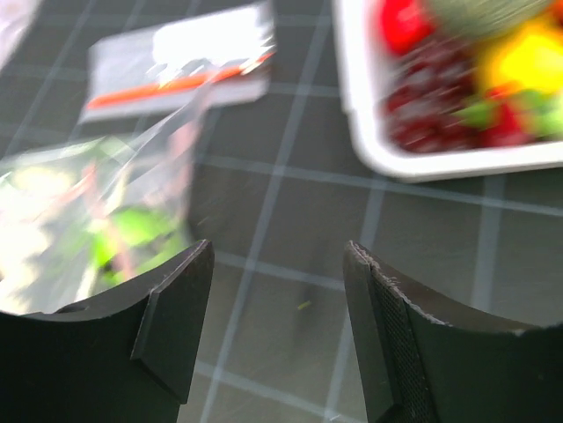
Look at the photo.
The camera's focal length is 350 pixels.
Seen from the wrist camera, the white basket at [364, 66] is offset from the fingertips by 68 millimetres right.
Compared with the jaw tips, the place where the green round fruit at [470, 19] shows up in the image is higher.
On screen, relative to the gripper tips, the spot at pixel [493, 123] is higher.
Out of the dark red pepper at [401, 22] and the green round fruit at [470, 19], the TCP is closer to the green round fruit.
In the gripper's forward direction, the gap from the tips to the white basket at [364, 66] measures 185 millimetres.
